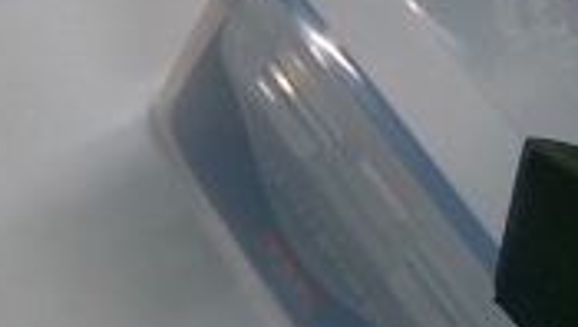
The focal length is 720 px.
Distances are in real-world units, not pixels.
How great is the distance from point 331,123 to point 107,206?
0.217 feet

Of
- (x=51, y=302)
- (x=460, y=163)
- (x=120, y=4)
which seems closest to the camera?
(x=460, y=163)

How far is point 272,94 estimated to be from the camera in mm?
135

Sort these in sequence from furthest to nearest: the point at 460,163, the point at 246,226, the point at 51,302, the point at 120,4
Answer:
1. the point at 120,4
2. the point at 246,226
3. the point at 51,302
4. the point at 460,163

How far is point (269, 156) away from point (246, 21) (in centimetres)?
2.6

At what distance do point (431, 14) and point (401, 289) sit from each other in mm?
52

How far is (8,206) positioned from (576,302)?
11.6 centimetres

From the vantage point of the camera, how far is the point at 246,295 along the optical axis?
0.174 m

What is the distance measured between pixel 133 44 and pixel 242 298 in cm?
7.6

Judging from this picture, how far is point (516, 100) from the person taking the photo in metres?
0.141

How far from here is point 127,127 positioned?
18.1cm

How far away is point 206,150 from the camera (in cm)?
17.2

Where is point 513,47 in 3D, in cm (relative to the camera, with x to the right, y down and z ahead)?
(4.2, -2.2, 14.7)

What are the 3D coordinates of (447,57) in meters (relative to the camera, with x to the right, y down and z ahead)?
(0.028, -0.019, 0.139)

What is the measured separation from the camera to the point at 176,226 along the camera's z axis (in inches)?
6.86

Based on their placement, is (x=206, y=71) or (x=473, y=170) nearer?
(x=473, y=170)

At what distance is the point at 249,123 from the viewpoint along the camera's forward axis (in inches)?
5.63

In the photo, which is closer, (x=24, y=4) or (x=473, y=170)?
(x=473, y=170)

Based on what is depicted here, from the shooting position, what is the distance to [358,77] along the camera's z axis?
5.01 inches

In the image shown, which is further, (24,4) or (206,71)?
(24,4)

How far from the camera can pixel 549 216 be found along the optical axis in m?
0.094

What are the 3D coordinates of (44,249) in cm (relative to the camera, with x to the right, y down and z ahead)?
(-5.5, 1.9, 15.4)

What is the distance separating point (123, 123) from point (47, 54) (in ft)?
0.089
